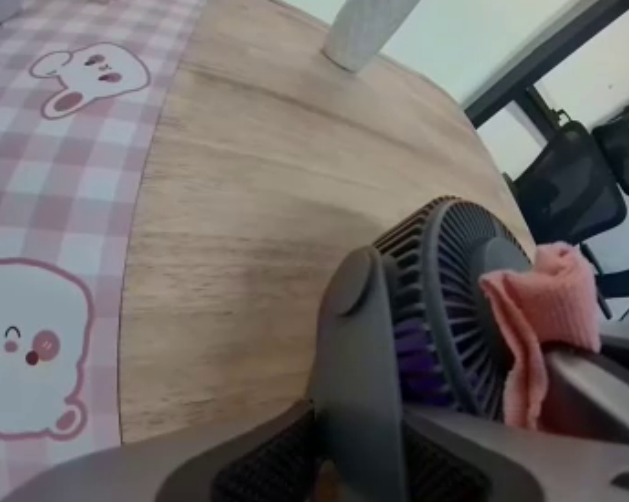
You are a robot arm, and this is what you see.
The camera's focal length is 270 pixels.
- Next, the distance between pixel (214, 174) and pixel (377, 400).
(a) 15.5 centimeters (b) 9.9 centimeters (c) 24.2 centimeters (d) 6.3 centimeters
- (a)
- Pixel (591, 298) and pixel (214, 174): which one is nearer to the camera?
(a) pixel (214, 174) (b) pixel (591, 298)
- (b)
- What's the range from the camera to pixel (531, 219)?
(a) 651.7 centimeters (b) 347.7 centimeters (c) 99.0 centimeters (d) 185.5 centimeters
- (c)
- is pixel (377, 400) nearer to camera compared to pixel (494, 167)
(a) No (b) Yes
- (b)
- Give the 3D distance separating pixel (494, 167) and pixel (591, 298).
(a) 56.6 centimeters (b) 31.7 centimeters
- (a)
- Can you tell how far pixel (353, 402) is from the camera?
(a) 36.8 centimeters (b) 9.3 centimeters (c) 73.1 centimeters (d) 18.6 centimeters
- (b)
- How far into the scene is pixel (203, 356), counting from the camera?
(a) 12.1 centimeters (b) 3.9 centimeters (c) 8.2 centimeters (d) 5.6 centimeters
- (a)
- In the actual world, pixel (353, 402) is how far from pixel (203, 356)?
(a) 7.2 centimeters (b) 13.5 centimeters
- (a)
